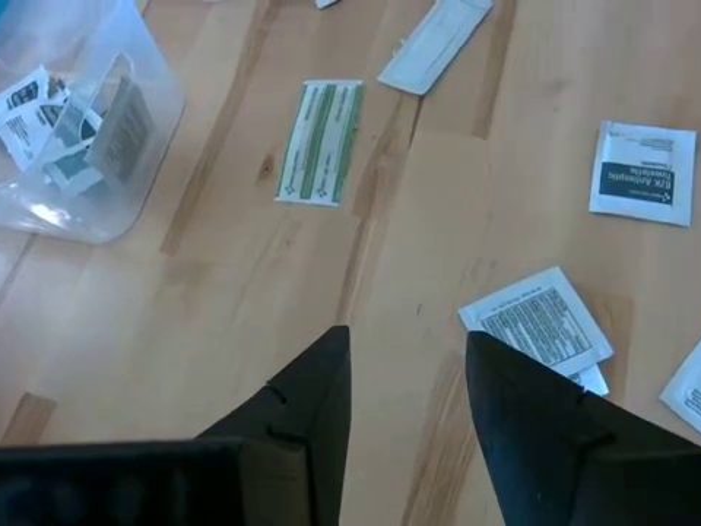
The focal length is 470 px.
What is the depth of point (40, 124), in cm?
28.2
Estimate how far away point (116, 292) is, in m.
0.28
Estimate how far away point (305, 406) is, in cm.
6.9
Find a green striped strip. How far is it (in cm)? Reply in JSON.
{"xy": [323, 142], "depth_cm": 29.1}
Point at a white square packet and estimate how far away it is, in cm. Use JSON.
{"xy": [539, 317], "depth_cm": 23.3}
